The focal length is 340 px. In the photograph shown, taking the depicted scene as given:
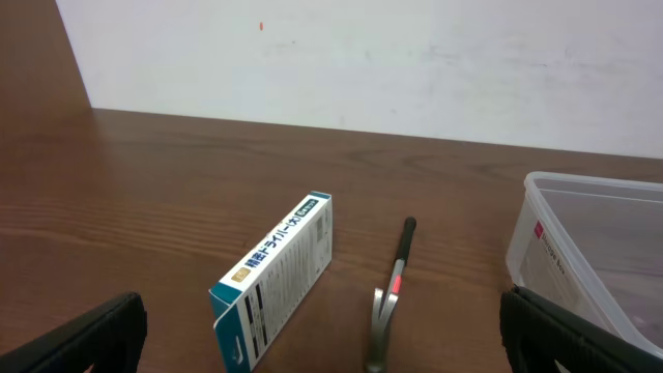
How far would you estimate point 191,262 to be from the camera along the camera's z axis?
0.33 meters

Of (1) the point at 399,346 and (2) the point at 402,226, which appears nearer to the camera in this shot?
(1) the point at 399,346

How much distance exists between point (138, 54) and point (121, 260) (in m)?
0.43

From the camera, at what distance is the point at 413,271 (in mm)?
335

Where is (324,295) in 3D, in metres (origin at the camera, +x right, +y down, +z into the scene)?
(-0.008, 0.099, 0.305)

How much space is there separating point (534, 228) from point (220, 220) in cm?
31.8

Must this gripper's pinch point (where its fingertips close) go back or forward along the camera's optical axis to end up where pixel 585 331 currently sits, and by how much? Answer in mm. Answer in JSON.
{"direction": "back", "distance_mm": 27}

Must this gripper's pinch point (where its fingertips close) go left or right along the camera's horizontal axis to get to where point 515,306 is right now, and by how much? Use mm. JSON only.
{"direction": "right", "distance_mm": 48}

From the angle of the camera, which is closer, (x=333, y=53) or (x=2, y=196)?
(x=2, y=196)

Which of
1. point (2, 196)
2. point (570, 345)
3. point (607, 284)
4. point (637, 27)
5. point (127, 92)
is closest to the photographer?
point (570, 345)

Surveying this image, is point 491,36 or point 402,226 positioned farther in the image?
point 491,36

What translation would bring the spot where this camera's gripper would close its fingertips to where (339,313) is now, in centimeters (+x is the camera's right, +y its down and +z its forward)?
(0.6, 7.5, 19.5)

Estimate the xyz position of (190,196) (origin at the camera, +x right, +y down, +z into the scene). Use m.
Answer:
(-0.183, 0.012, 0.427)

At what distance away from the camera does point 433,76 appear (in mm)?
542

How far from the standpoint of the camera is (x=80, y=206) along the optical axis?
399 millimetres

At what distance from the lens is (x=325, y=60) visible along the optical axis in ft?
1.81

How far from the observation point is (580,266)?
208mm

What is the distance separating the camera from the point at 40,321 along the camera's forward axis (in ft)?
0.89

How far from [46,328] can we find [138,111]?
0.50m

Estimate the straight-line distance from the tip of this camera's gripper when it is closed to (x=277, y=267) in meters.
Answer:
0.15

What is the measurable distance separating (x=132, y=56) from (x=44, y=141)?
0.20 metres

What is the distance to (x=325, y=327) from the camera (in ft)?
0.91

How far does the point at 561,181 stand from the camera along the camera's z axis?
0.29 metres

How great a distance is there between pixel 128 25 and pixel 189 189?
342 mm

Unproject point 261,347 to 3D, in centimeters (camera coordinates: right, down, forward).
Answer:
(-5.3, 11.8, 24.6)

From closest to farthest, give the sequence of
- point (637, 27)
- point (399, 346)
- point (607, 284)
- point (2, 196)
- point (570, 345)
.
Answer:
point (570, 345), point (399, 346), point (607, 284), point (2, 196), point (637, 27)

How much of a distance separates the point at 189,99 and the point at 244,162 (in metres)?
0.22
